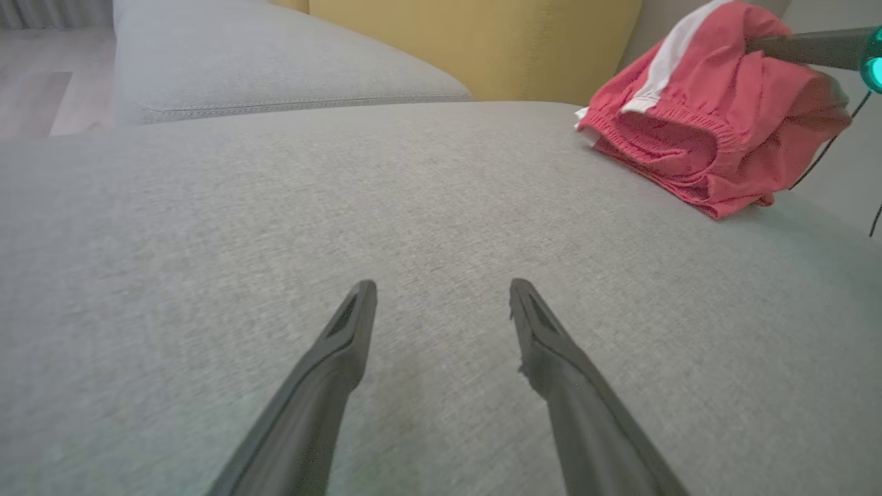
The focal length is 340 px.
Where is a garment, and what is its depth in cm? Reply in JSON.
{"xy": [710, 131], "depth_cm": 23.0}
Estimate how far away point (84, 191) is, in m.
0.148
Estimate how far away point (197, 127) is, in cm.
22.8
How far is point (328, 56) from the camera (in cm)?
53.8
